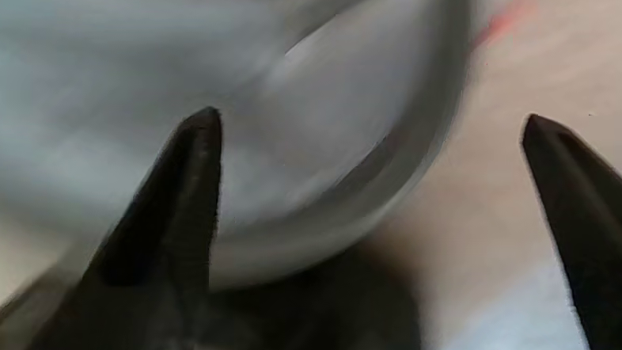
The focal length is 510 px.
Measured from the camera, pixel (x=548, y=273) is 25.3 inches away.
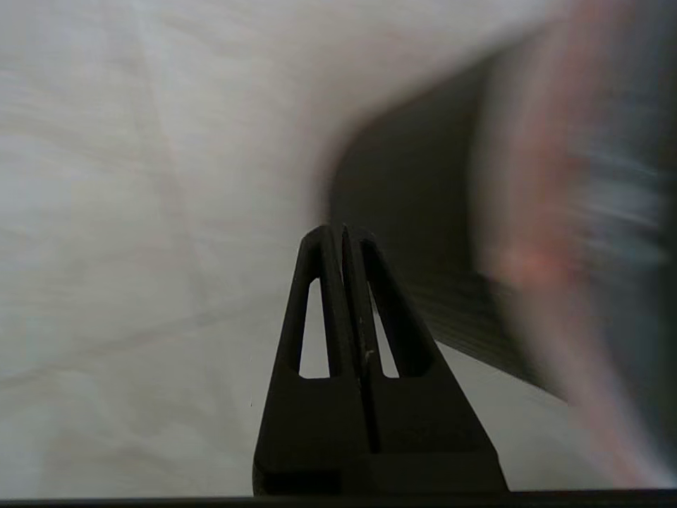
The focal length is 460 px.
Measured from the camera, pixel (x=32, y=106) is 11.5 inches away.
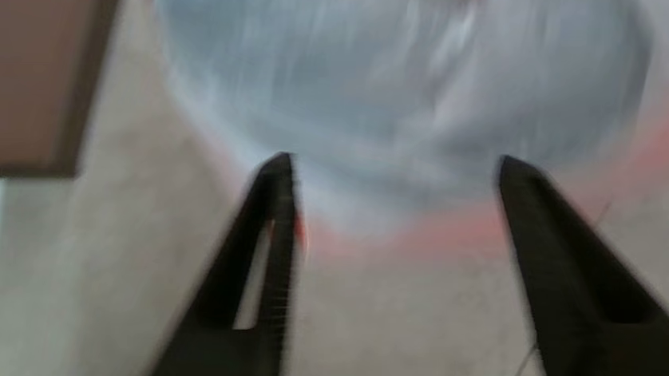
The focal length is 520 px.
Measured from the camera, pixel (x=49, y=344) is 30.1 inches away.
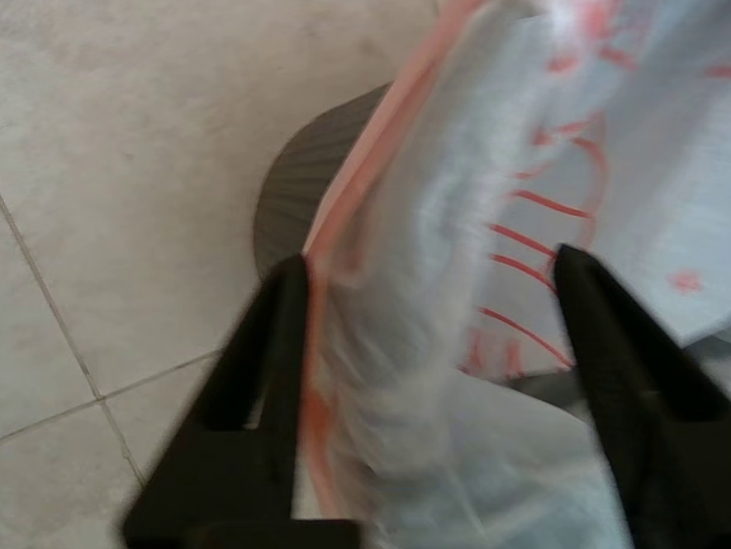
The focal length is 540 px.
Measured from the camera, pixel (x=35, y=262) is 12.9 inches away.
